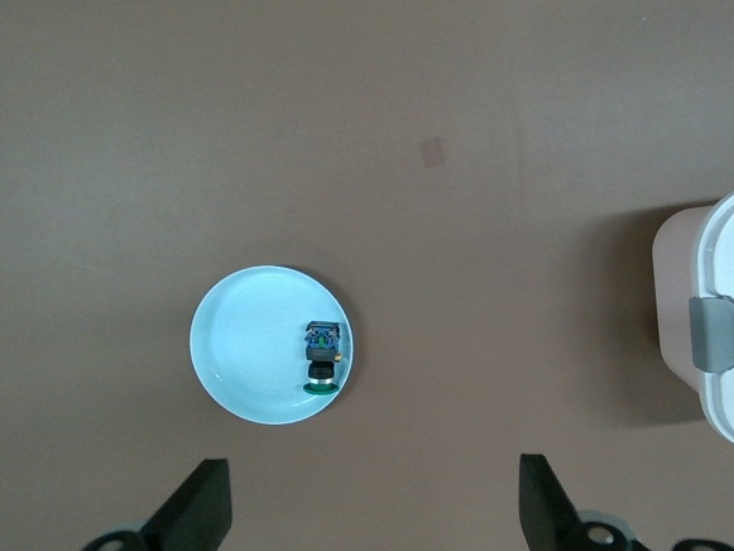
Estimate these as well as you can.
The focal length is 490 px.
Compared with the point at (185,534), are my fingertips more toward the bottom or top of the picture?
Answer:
Top
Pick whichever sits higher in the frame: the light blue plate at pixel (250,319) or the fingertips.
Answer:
The light blue plate at pixel (250,319)
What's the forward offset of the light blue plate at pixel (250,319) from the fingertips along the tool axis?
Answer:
Around 39.6 cm
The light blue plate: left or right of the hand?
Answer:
Left
